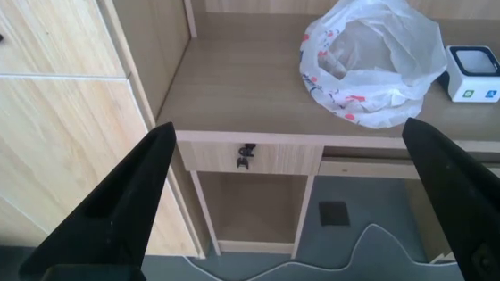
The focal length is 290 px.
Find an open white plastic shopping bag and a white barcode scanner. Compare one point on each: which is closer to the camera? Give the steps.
Open white plastic shopping bag: pixel (373, 53), depth: about 67.4 cm
White barcode scanner: pixel (477, 72), depth: about 57.3 cm
Comparison: 57.3 < 67.4
Answer: white barcode scanner
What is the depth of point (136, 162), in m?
0.10
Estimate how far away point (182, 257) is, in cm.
103.3
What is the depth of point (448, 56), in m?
0.60
